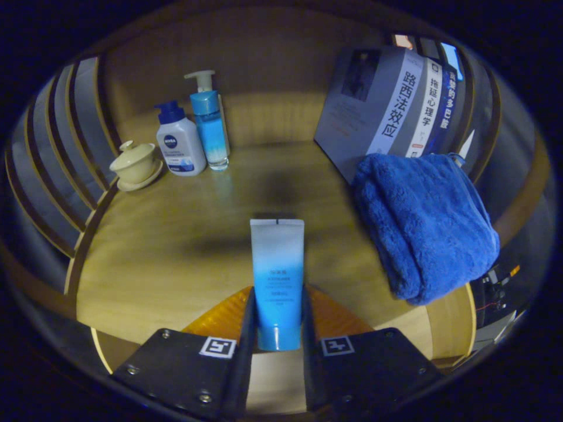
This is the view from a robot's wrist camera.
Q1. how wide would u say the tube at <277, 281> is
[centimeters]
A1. I'd estimate 3.5 cm.

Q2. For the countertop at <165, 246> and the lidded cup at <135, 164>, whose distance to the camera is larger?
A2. It's the lidded cup.

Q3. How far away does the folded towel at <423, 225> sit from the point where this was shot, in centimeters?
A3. About 13.0 cm.

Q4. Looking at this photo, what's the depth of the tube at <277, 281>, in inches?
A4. 4.9 in or so.

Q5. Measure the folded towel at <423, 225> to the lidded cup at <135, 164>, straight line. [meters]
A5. About 0.362 m apart.

